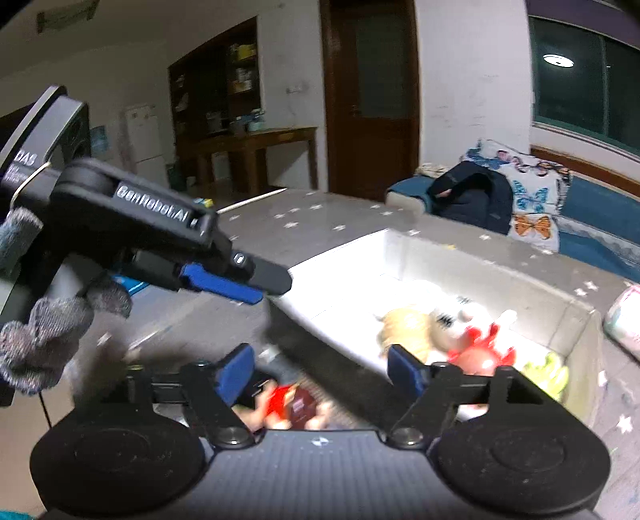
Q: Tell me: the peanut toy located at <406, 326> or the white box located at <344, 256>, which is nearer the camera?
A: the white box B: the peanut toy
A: B: the peanut toy
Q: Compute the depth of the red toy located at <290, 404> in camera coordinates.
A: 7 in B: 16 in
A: A: 7 in
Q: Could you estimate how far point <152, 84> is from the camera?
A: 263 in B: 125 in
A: B: 125 in
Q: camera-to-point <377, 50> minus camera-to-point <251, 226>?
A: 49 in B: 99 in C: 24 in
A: A: 49 in
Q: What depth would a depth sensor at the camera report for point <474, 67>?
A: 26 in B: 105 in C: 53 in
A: C: 53 in
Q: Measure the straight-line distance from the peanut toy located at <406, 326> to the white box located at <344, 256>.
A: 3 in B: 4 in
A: B: 4 in
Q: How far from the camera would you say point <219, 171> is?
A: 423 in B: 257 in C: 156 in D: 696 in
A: C: 156 in
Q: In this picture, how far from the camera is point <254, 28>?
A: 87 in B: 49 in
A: A: 87 in
